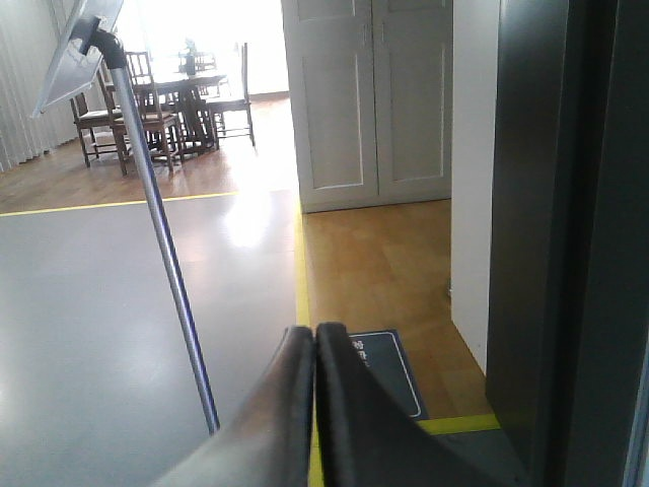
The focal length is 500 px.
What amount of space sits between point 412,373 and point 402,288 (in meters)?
0.521

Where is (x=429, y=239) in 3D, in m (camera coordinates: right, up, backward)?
(0.573, -0.083, -2.409)

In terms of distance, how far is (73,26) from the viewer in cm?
61.6

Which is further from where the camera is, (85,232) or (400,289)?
(85,232)

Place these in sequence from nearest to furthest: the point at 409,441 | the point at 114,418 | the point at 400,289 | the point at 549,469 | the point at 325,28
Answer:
1. the point at 409,441
2. the point at 549,469
3. the point at 114,418
4. the point at 400,289
5. the point at 325,28

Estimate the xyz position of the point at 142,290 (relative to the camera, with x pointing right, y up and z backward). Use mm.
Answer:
(-747, -301, -2222)

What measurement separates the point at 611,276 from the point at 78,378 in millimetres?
1744

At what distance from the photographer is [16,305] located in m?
2.216

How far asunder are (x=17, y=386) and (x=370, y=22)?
2.222 m

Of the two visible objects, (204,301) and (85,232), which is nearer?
(204,301)

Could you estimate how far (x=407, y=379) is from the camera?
4.951 ft

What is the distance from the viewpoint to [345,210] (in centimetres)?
290.9

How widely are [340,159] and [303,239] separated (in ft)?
1.889

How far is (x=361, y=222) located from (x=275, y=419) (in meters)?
2.648

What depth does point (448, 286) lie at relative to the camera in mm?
1990

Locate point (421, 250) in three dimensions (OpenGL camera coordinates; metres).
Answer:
(0.512, -0.126, -2.310)

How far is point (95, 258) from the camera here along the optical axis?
8.610 ft

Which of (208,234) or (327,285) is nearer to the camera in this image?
(327,285)

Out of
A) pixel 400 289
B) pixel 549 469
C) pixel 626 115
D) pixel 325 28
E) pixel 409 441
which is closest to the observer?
pixel 409 441

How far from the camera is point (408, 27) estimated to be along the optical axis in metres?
2.588

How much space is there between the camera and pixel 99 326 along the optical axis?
1975mm

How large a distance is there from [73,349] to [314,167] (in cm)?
156.7

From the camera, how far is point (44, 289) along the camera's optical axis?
234.6 cm
